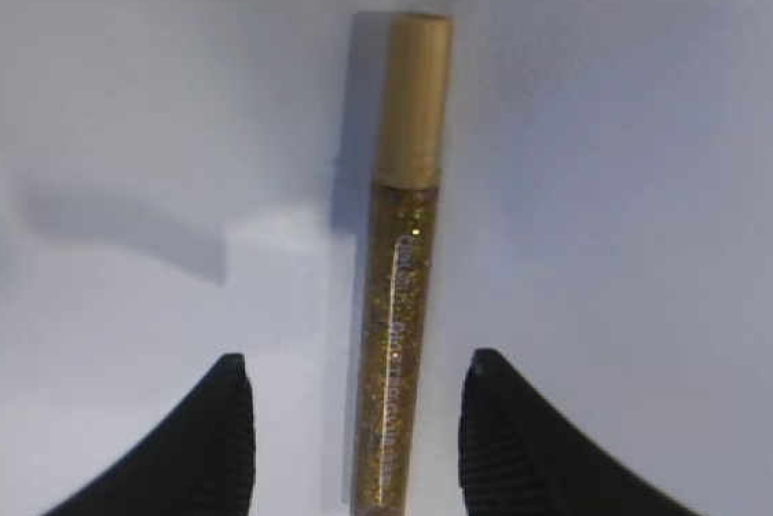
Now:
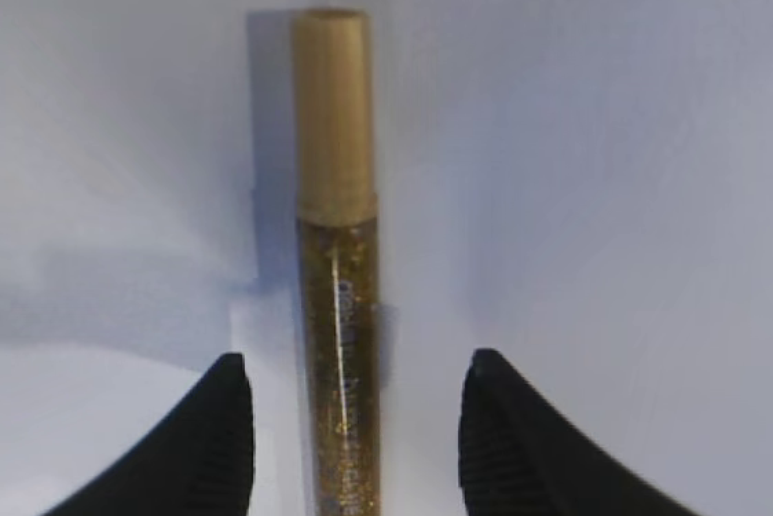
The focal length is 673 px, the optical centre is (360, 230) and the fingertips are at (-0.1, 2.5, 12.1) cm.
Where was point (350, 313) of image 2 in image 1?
[407, 265]
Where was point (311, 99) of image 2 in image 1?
[398, 83]
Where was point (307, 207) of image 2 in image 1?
[382, 170]
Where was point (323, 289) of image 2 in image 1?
[387, 242]
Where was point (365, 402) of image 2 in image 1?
[409, 345]
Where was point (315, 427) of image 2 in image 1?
[364, 362]
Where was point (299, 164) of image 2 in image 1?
[380, 135]
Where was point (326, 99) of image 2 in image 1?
[411, 84]
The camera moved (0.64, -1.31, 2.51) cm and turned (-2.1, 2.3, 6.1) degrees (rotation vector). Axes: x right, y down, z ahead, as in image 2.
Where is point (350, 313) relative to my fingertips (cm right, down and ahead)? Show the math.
In image 1: (407, 265)
Lens distortion: small
With the camera's turn undone = (407, 265) rotated by (2.1, -2.3, -6.1) degrees = (382, 237)
Parallax in y = 237 - 313 = -76 px
Pixels from centre = 237 - 230 = 7 px
Depth = (focal length * move down - pixels from centre * move ahead) / parallax = (673 * (-1.31) - 7 * 2.51) / (-76) = (-881.63 - 17.57) / (-76) = -899.2 / (-76) = 11.8 cm
Right of the camera = (x - centre x) * depth / focal length = (350 - 360) * 11.8 / 673 = -0.2 cm
Down from the camera = (y - centre y) * depth / focal length = (313 - 230) * 11.8 / 673 = 1.5 cm
From the fingertips = (right, down, depth) - fingertips = (-0.2, 1.5, 11.8) - (-0.1, 2.5, 12.1) = (-0.1, -1.0, -0.3) cm
Between the fingers? maybe
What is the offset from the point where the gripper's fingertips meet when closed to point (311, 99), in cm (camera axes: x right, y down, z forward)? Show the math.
In image 1: (398, 83)
Lens distortion: small
With the camera's turn undone = (398, 83) rotated by (2.1, -2.3, -6.1) degrees = (354, 55)
Parallax in y = 55 - 99 = -44 px
Pixels from centre = 55 - 230 = -175 px
Depth = (focal length * move down - pixels from centre * move ahead) / parallax = (673 * (-1.31) - (-175) * 2.51) / (-44) = (-881.63 - (-439.25)) / (-44) = -442.38 / (-44) = 10.1 cm
Right of the camera = (x - centre x) * depth / focal length = (311 - 360) * 10.1 / 673 = -0.7 cm
Down from the camera = (y - centre y) * depth / focal length = (99 - 230) * 10.1 / 673 = -2.0 cm
From the fingertips = (right, down, depth) - fingertips = (-0.7, -2.0, 10.1) - (-0.1, 2.5, 12.1) = (-0.6, -4.5, -2.0) cm
Between the fingers? no
